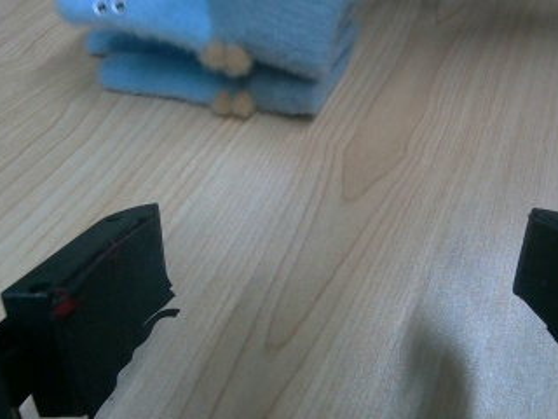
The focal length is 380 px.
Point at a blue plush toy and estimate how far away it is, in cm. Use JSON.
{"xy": [239, 56], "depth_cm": 14.7}
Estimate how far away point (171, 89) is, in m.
0.166
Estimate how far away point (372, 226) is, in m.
0.135
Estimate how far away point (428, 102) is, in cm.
17.0
